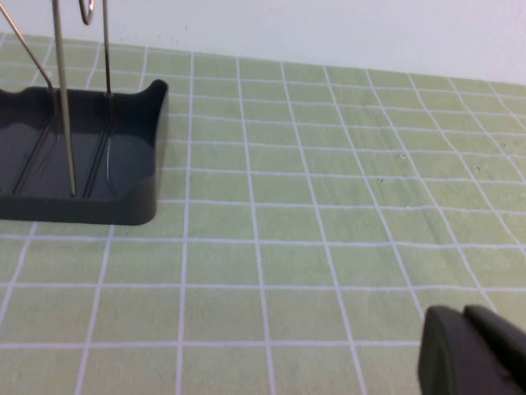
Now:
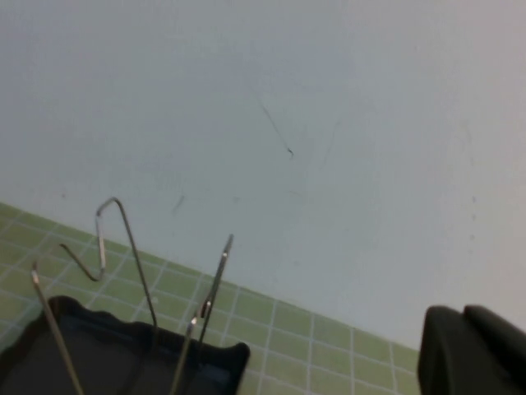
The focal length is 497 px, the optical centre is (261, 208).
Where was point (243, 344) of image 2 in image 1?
[160, 81]
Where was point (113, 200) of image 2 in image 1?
out of view
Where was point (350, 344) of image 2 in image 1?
[282, 75]
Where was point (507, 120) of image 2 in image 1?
out of view
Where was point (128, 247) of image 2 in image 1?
[3, 34]
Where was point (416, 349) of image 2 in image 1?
[352, 67]
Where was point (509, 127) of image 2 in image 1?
out of view
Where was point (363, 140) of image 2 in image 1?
out of view
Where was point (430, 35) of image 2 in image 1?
out of view
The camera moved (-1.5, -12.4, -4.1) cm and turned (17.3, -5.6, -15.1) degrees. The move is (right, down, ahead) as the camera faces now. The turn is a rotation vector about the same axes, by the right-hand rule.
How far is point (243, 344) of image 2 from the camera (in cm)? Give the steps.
Same point in image 1: (160, 81)
Lens distortion: small
Corrected for the turn = (160, 81) rotated by (-17.3, 5.6, 15.1) degrees = (228, 218)
Disparity in y = 218 - 344 = -126 px
Pixels from centre = 218 - 208 = 10 px
Depth = (focal length * move down - pixels from centre * move ahead) / disparity = (497 * (-12.4) - 10 * (-4.1)) / (-126) = (-6162.8 - (-41)) / (-126) = -6121.8 / (-126) = 48.6 cm
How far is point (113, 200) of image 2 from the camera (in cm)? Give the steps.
Same point in image 1: out of view, so can't triangulate
Depth by eye ≈ 62.5 cm
